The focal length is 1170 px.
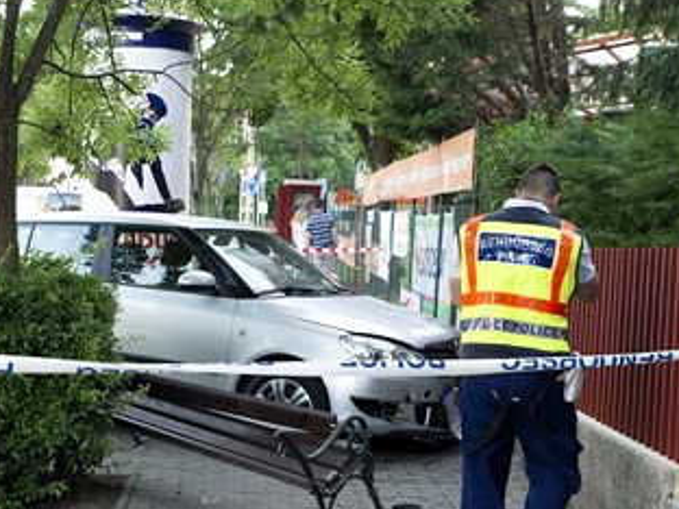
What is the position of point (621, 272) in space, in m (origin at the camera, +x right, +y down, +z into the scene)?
(1.61, 0.11, 6.78)

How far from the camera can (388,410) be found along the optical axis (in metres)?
8.29

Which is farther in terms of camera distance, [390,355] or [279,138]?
[279,138]

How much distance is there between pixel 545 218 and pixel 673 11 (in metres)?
4.32

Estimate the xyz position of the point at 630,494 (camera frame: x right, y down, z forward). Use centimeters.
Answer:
(150, 124, 609)

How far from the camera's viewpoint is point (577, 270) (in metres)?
5.45

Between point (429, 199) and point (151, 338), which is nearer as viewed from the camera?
point (151, 338)

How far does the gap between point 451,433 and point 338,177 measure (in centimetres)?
6591

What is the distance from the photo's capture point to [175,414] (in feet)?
23.6

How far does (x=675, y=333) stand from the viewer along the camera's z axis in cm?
592

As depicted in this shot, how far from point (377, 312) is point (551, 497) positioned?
11.8 ft

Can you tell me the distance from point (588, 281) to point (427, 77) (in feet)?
41.6

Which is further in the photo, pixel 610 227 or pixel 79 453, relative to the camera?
pixel 610 227

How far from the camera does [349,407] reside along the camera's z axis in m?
8.23

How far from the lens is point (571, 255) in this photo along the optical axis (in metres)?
5.42

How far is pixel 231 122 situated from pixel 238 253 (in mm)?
22220

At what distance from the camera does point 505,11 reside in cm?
1752

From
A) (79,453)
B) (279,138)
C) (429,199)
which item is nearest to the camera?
(79,453)

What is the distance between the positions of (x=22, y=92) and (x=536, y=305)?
11.4ft

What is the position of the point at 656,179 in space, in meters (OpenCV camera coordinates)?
(1.91, -0.45, 7.16)

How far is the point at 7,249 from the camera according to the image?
679 centimetres

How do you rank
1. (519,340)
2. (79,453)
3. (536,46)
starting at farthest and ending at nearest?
(536,46) → (79,453) → (519,340)

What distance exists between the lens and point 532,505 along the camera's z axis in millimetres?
5413
